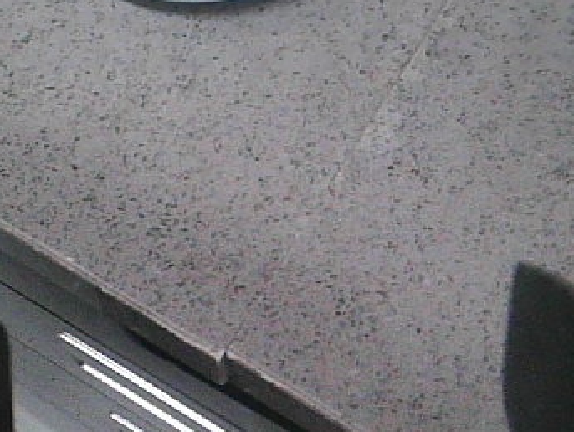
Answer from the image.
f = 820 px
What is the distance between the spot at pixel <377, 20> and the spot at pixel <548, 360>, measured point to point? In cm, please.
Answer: 31.6 cm.
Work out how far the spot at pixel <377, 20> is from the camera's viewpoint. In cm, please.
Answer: 40.1 cm.
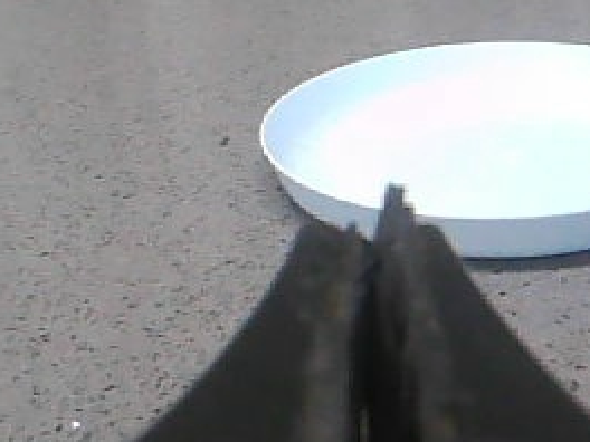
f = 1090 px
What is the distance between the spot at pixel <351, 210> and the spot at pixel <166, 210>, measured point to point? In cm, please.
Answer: 8.2 cm.
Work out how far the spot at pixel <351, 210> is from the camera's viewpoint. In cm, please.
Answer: 37.1 cm.
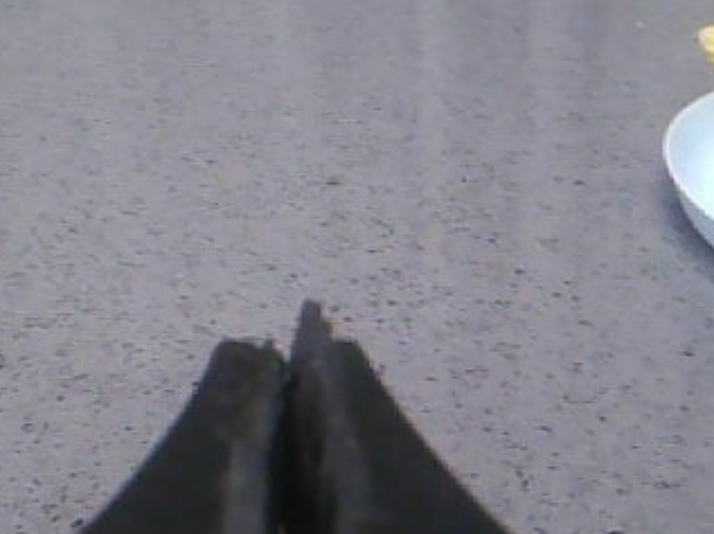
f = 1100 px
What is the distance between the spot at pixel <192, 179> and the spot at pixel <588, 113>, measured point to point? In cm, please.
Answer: 18.1 cm.
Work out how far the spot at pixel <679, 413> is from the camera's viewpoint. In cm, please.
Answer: 32.4 cm.
